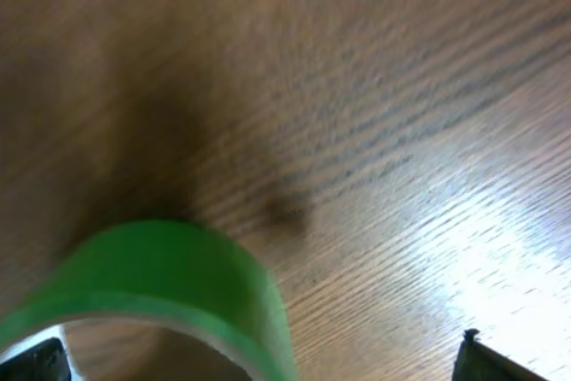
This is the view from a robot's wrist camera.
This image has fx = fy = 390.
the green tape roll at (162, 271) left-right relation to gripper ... left
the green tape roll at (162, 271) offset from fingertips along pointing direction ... 1 centimetre
